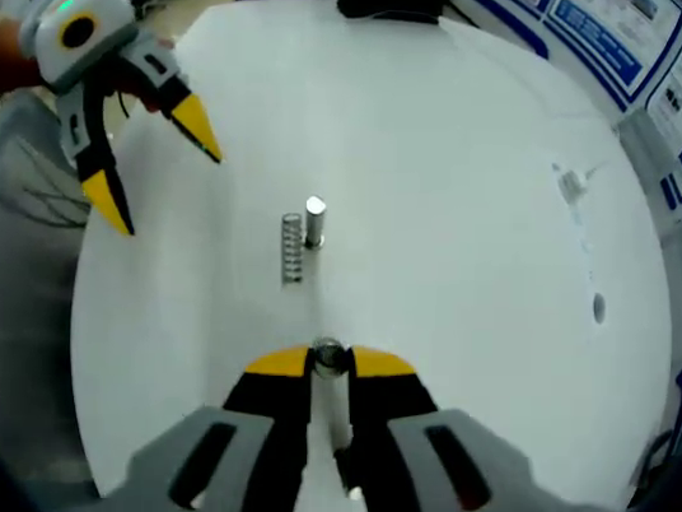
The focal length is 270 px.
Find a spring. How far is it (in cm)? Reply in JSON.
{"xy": [292, 222], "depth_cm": 20.8}
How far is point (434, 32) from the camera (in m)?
0.42
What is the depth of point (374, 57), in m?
0.34
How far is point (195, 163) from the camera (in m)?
0.23
